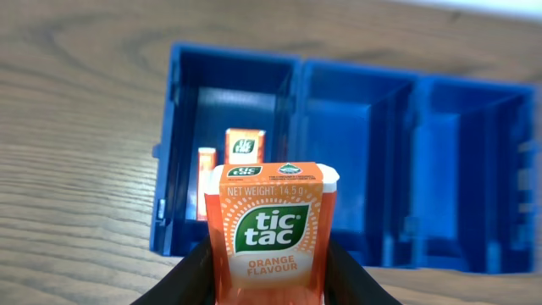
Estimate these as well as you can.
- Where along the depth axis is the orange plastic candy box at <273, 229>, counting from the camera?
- It's 7.9 cm away.
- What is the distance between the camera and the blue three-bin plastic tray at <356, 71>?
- Somewhere near 21.6 cm.
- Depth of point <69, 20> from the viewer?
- Depth: 27.8 cm.
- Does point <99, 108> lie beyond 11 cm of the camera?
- Yes
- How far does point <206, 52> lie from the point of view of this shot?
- Roughly 20.6 cm from the viewpoint.
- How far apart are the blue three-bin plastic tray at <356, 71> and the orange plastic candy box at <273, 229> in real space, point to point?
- About 17.6 cm apart.
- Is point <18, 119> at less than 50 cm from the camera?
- Yes
